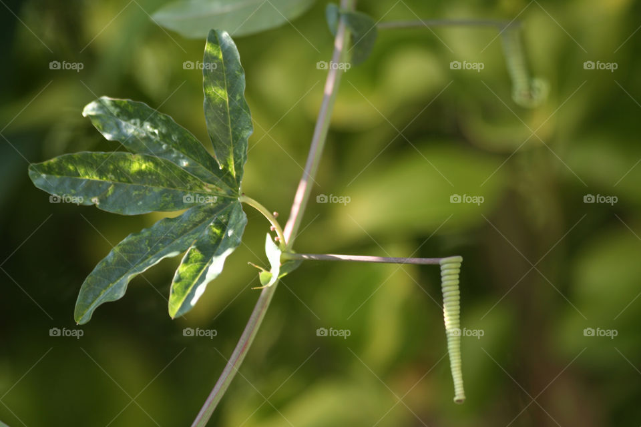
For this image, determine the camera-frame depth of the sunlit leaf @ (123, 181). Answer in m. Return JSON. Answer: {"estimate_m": 0.258}
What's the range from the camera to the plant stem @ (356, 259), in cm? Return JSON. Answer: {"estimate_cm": 24.8}
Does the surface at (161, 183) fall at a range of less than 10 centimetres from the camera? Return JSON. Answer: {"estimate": false}
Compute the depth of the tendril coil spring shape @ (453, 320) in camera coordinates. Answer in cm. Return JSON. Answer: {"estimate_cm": 24.2}
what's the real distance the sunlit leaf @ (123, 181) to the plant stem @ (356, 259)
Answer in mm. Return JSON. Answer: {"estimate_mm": 68}
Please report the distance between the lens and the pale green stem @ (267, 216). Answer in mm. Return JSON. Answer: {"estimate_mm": 255}
